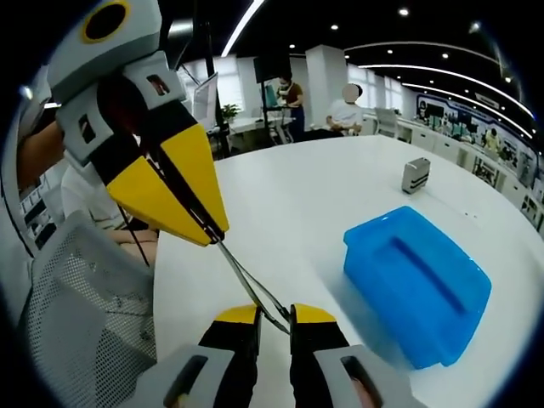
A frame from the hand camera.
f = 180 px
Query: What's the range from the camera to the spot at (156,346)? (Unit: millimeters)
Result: approx. 121 millimeters
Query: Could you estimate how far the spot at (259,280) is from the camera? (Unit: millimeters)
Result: approx. 196 millimeters
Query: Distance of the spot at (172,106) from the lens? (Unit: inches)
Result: approx. 2.5 inches
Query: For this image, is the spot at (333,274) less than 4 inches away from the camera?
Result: no
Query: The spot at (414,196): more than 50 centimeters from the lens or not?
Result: no
